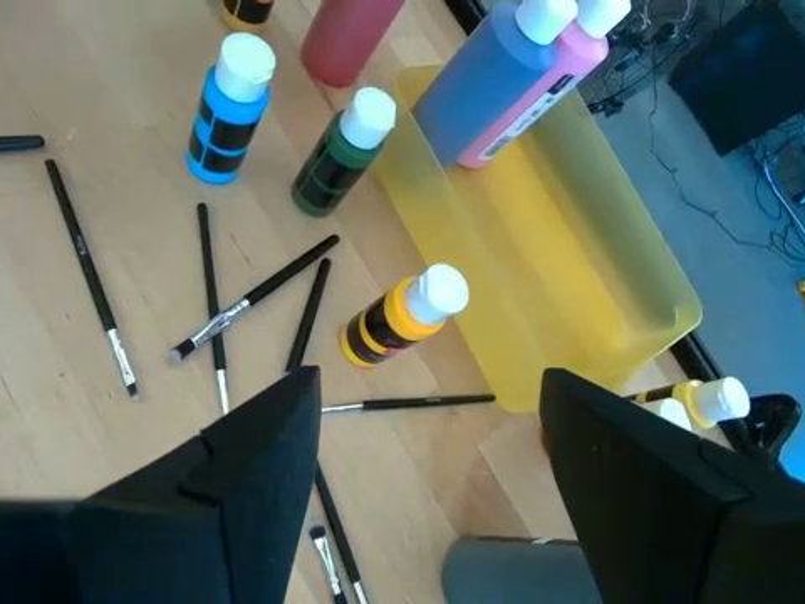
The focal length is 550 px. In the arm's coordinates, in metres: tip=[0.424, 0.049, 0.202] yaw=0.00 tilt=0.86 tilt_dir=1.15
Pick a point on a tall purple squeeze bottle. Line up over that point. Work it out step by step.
Tall purple squeeze bottle: pixel (498, 76)
Spot straight below the gripper: (232, 479)
Offset right in the image ≈ 0.110 m
Offset up in the image ≈ 0.225 m
Image right, in the arm's axes = (cos(yaw), sin(yaw)) = (cos(0.00), sin(0.00)) = (1.000, 0.000)
Image up, in the arm's axes = (-sin(yaw), cos(yaw)) = (0.000, 1.000)
Move = offset right × image right + offset up × image up = 0.110 × (1.000, 0.000) + 0.225 × (0.000, 1.000) = (0.110, 0.225) m
Target = tip + move = (0.424, 0.049) + (0.110, 0.225) = (0.534, 0.274) m
Length of the move = √(0.110² + 0.225²) = 0.250 m
Already lined up (within 0.02 m)? 0.250 ≥ 0.02, so no
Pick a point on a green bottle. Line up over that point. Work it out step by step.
Green bottle: pixel (341, 151)
Spot straight below the gripper: (232, 479)
Offset right in the image ≈ 0.029 m
Offset up in the image ≈ 0.175 m
Image right, in the arm's axes = (cos(yaw), sin(yaw)) = (cos(0.00), sin(0.00)) = (1.000, 0.000)
Image up, in the arm's axes = (-sin(yaw), cos(yaw)) = (0.000, 1.000)
Move = offset right × image right + offset up × image up = 0.029 × (1.000, 0.000) + 0.175 × (0.000, 1.000) = (0.029, 0.175) m
Target = tip + move = (0.424, 0.049) + (0.029, 0.175) = (0.453, 0.224) m
Length of the move = √(0.029² + 0.175²) = 0.177 m
Already lined up (within 0.02 m)? 0.177 ≥ 0.02, so no
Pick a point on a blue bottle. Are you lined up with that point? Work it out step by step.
Blue bottle: pixel (230, 103)
Spot straight below the gripper: (232, 479)
Offset right in the image ≈ -0.036 m
Offset up in the image ≈ 0.179 m
Image right, in the arm's axes = (cos(yaw), sin(yaw)) = (cos(0.00), sin(0.00)) = (1.000, 0.000)
Image up, in the arm's axes = (-sin(yaw), cos(yaw)) = (0.000, 1.000)
Move = offset right × image right + offset up × image up = -0.036 × (1.000, 0.000) + 0.179 × (0.000, 1.000) = (-0.036, 0.179) m
Target = tip + move = (0.424, 0.049) + (-0.036, 0.179) = (0.388, 0.228) m
Length of the move = √((-0.036)² + 0.179²) = 0.183 m
Lined up (within 0.02 m)? 0.183 ≥ 0.02, so no
